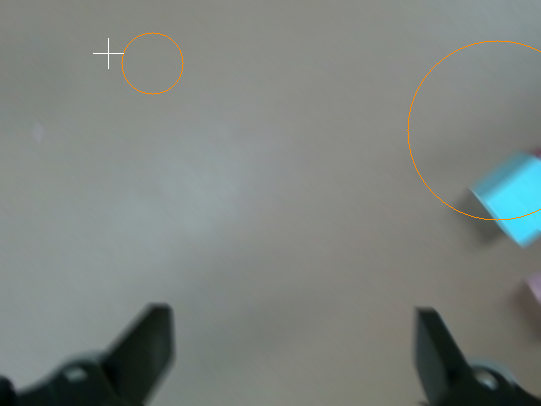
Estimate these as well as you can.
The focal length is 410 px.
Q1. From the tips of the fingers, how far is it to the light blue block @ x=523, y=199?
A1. 0.300 meters.

